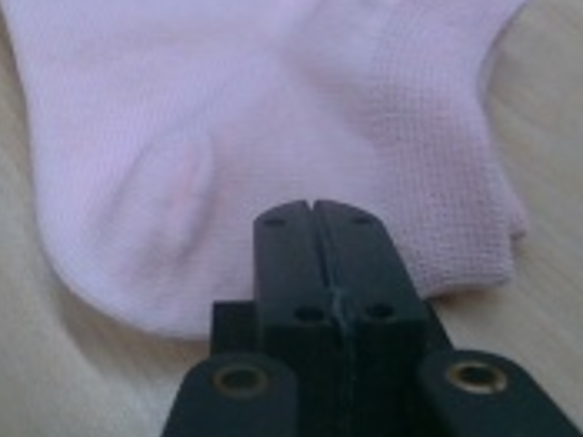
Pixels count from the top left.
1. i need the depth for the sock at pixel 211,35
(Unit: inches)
5.0 inches
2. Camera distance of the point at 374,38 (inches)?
4.6 inches
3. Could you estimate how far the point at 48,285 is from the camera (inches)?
4.4 inches
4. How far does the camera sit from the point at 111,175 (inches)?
4.1 inches
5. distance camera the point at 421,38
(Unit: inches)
4.6 inches
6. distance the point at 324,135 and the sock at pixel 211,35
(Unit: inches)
1.3 inches
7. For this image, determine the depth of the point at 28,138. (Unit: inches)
5.0 inches
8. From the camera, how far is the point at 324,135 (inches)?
4.3 inches
